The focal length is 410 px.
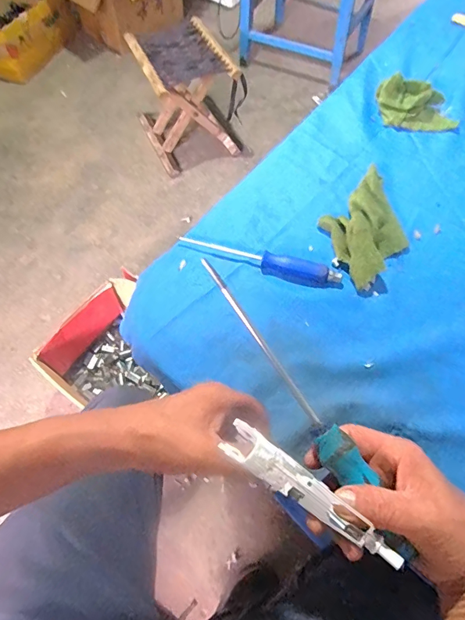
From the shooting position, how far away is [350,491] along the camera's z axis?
276 millimetres

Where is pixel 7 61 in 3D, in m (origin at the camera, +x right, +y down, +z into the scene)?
(-0.853, -0.944, 1.573)

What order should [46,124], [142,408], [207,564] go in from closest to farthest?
[142,408], [207,564], [46,124]

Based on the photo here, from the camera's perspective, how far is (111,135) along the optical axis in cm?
150.8

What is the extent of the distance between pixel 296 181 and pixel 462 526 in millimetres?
423

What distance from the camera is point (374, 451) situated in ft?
0.992

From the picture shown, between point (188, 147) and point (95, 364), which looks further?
point (188, 147)

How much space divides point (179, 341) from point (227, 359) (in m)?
0.055

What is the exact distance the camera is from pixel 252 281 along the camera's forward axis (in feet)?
1.531

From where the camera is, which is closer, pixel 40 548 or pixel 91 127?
pixel 40 548

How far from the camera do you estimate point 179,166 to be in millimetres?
1438

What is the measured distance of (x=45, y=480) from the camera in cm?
28.6

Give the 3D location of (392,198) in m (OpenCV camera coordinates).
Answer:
(0.207, -0.145, 0.536)

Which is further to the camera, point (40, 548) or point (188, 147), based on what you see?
point (188, 147)

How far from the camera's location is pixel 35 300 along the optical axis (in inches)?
45.78

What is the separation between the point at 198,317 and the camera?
447 millimetres

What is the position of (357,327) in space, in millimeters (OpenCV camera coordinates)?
(132, 18, 438)

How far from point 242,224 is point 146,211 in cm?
90.3

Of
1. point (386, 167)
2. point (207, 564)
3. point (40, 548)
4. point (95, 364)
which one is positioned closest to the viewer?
point (40, 548)

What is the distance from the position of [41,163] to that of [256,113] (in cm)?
81.4

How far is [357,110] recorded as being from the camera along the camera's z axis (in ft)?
2.006

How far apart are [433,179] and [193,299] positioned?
36.3 cm

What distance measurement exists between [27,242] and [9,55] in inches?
32.58
